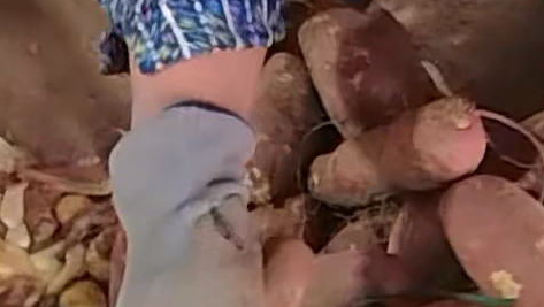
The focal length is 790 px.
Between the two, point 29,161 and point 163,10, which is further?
point 29,161

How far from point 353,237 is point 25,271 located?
0.765 feet

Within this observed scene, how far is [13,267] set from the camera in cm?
57.8

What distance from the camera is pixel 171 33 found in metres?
0.34

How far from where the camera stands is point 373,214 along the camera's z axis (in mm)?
533

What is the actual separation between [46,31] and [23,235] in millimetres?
191

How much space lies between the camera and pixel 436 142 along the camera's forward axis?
0.43m

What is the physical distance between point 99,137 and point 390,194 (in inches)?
9.84

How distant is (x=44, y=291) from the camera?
1.896 feet

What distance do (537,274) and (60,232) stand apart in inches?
13.79

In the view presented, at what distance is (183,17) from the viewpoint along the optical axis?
0.35 m

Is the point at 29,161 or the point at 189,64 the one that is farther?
the point at 29,161

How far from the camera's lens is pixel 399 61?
0.55m

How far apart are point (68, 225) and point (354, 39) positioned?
246mm

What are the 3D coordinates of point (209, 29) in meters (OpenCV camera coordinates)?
(-0.025, -0.052, 0.348)

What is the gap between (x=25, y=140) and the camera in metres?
0.65

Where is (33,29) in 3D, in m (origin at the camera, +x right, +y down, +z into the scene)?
(-0.192, -0.099, 0.693)

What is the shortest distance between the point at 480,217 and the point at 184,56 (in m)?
0.18

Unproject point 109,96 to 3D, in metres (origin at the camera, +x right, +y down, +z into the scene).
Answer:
(-0.125, -0.044, 0.653)

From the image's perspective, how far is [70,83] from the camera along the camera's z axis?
0.67 meters
